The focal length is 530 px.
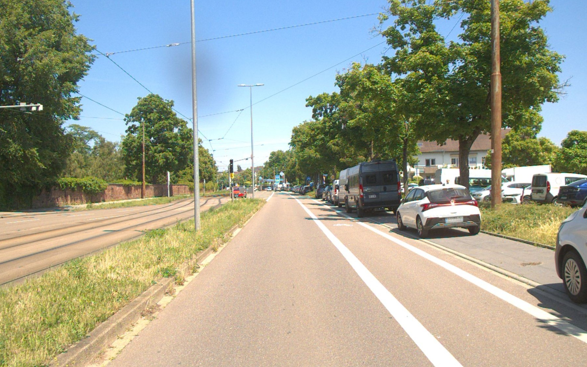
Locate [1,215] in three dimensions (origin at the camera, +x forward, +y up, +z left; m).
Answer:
(33.59, -1.95, 18.58)

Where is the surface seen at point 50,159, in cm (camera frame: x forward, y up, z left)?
(3712, 161, 1706)

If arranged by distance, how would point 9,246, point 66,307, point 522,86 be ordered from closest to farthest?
point 66,307, point 9,246, point 522,86

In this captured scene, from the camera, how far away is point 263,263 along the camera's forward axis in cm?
1084

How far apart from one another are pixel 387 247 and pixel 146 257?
620 centimetres

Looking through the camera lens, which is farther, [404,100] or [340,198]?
[340,198]

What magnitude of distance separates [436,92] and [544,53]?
17.2 feet

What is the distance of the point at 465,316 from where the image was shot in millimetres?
6428

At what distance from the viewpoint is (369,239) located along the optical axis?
15349 mm

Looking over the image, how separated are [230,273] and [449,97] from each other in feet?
42.3

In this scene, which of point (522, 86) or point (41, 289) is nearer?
point (41, 289)

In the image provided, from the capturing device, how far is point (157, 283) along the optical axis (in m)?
7.67

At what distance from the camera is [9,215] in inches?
1327

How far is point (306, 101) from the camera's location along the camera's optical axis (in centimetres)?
6088

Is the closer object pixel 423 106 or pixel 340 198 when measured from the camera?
pixel 423 106

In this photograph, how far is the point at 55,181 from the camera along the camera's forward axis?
41.5 metres

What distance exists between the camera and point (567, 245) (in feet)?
24.1

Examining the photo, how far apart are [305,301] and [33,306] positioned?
337 centimetres

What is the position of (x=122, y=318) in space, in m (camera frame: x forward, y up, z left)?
(5.67, -1.39, 1.83)

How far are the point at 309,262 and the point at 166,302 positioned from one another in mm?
4297

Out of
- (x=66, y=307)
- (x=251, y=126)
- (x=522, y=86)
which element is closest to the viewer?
(x=66, y=307)

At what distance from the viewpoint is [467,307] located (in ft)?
22.9

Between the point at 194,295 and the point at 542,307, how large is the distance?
187 inches
